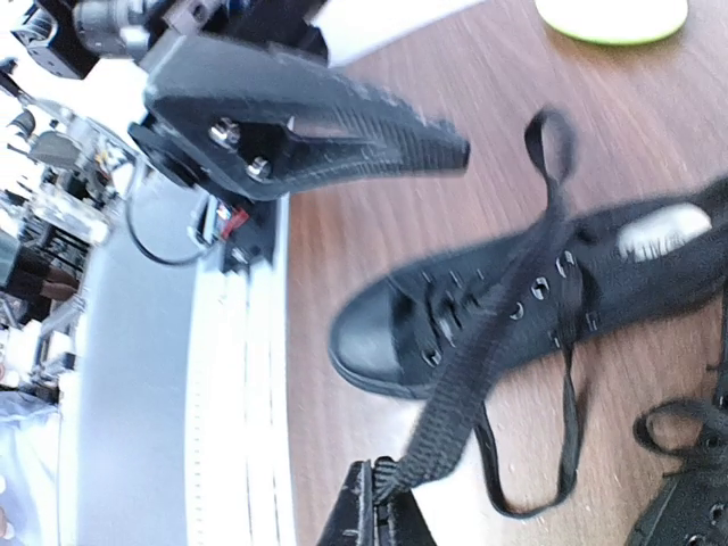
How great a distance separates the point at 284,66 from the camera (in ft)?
0.24

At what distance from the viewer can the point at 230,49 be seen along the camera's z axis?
70 mm

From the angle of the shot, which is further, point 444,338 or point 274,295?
point 274,295

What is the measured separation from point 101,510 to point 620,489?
56.0cm

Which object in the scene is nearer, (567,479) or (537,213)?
(567,479)

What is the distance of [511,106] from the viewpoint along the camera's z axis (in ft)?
0.93

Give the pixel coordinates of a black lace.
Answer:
(490, 330)

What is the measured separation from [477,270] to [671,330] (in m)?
0.12

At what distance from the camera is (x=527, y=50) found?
11.78 inches

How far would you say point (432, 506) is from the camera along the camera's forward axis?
0.20m

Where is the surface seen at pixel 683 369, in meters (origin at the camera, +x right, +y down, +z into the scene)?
(0.172, 0.054, 0.158)

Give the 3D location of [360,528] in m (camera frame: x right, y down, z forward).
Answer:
(-0.002, 0.048, 0.061)

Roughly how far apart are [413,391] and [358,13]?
1.496ft

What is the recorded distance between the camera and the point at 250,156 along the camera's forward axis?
10.7 centimetres

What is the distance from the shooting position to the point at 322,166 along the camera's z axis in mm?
105

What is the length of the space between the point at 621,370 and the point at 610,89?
21.6 cm

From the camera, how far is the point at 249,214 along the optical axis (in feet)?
1.26

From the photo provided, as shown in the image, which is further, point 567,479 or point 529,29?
point 529,29
